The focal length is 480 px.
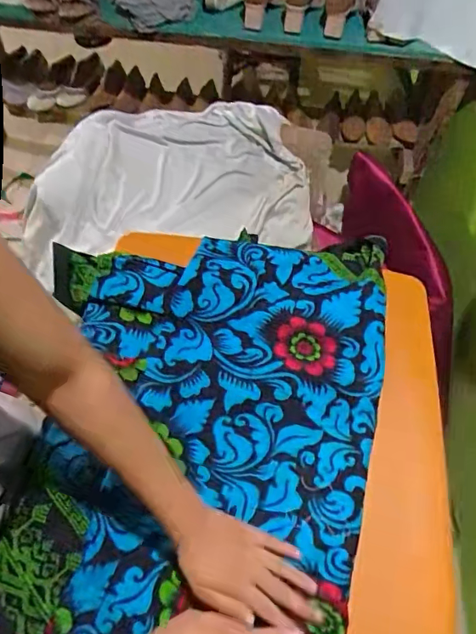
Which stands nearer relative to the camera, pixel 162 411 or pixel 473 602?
pixel 162 411

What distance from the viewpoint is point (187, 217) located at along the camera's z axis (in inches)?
37.51

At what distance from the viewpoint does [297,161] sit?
111.1 centimetres

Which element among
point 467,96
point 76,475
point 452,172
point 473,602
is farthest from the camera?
point 452,172

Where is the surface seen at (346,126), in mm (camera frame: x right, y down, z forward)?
(360, -634, 1610)

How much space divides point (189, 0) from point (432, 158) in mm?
887

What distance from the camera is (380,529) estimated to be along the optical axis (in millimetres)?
720

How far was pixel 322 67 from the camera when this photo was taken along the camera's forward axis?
6.671 ft

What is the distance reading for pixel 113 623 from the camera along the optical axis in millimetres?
482

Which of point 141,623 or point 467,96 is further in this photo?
point 467,96

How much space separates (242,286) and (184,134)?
0.44 meters

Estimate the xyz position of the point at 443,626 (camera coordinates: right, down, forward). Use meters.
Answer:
(0.277, 0.419, 0.655)

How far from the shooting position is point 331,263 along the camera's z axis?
2.343 feet

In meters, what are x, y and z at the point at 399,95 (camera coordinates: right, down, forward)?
(0.652, -0.897, 1.962)

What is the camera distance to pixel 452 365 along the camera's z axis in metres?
1.19

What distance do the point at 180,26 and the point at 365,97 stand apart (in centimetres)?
106.7

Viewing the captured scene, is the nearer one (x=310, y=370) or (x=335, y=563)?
(x=335, y=563)

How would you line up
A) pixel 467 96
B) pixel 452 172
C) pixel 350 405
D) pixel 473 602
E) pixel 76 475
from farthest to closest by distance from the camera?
pixel 452 172, pixel 467 96, pixel 473 602, pixel 350 405, pixel 76 475

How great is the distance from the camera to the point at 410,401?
28.13 inches

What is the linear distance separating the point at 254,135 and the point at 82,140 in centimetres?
35.6

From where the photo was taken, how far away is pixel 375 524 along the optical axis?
72.4cm

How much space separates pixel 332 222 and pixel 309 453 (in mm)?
1090

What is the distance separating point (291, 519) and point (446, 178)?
1.39 m
